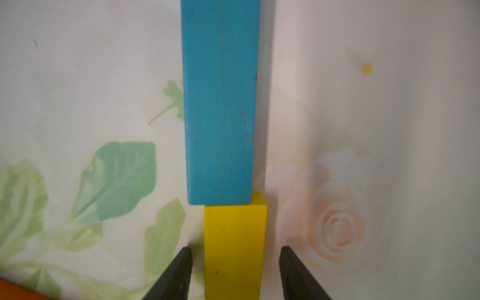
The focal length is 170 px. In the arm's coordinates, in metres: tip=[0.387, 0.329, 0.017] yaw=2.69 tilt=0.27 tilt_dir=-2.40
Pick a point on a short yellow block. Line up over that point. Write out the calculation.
Short yellow block: at (235, 246)
Spot straight below the gripper: (237, 249)
Gap right in the image ≈ -0.002 m
Gap up in the image ≈ 0.011 m
Image right, in the arm's axes = (cos(yaw), sin(yaw)) = (cos(2.69), sin(2.69)) = (-0.900, 0.436)
Image up, in the arm's axes = (-sin(yaw), cos(yaw)) = (-0.436, -0.900)
Move = gap right × image right + gap up × image up = -0.002 × (-0.900, 0.436) + 0.011 × (-0.436, -0.900) = (-0.003, -0.011) m
Target = tip + move = (0.387, 0.329) + (-0.003, -0.011) = (0.384, 0.318) m
Length of the move = √((-0.003)² + (-0.011)²) = 0.011 m
Lined up to begin with (within 0.02 m)? 0.011 < 0.02, so yes
